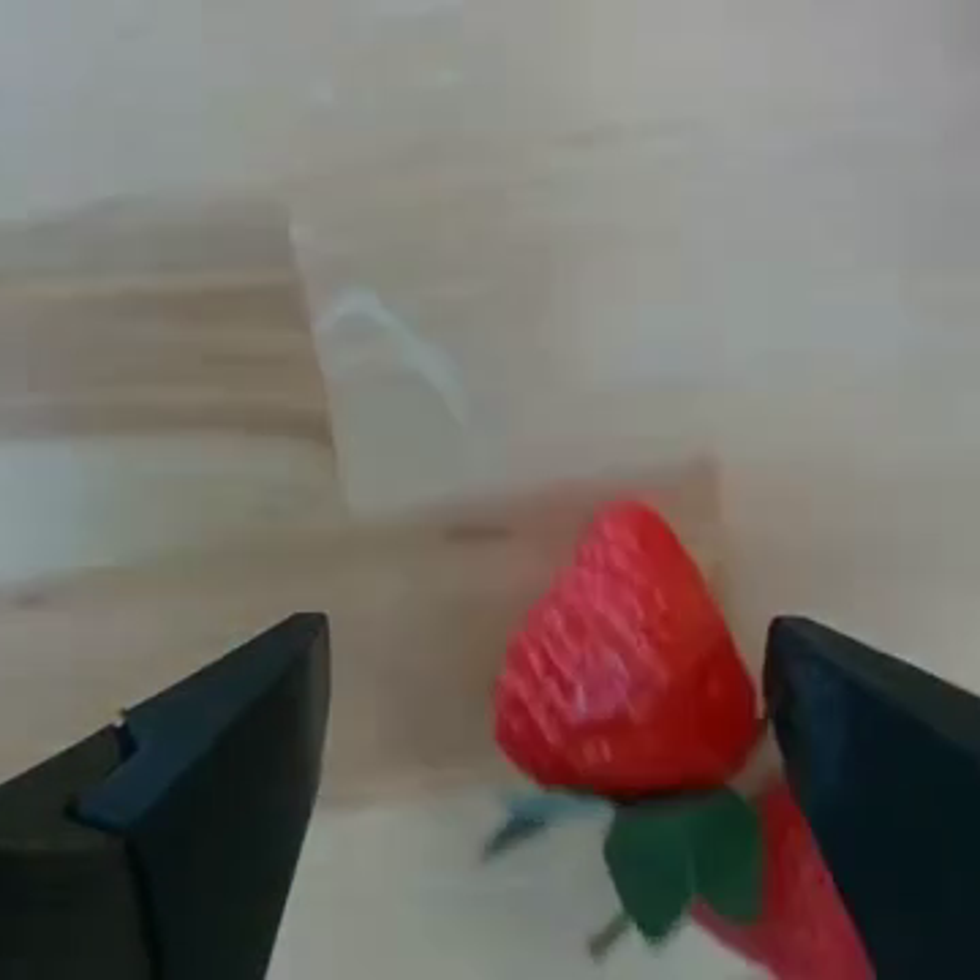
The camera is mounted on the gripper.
- the red strawberry at (622, 695) measured width: 3.1 cm
- the red strawberry at (622, 695) camera depth: 10.5 cm
